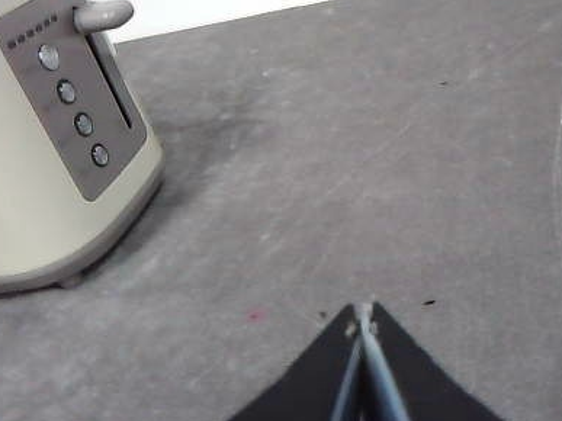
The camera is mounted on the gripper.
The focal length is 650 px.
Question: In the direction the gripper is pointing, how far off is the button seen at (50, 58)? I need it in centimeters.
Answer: 25.4

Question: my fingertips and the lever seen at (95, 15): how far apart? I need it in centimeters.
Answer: 31.8

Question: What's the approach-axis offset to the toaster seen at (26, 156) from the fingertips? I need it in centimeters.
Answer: 22.4

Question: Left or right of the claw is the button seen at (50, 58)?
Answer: left

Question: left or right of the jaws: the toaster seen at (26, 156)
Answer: left

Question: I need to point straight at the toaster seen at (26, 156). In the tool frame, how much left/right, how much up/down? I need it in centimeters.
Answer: left 17.6, down 3.4

